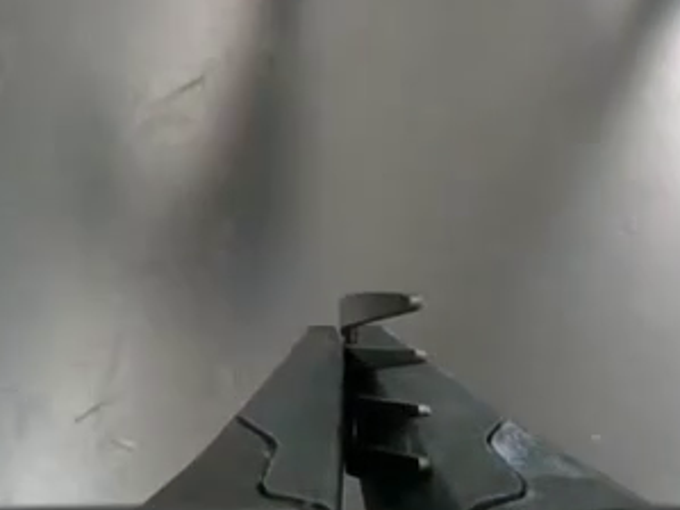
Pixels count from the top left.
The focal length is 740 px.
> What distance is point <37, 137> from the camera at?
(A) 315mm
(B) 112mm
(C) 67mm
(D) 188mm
(A)
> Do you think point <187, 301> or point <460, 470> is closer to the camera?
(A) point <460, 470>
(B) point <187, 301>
(A)
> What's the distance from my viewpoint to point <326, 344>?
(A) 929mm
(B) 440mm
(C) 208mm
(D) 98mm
(D)
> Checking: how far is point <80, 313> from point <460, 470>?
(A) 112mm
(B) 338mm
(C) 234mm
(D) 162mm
(C)
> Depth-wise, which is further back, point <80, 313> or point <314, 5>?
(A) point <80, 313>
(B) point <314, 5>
(B)
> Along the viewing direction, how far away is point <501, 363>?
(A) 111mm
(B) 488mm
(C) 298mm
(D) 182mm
(C)
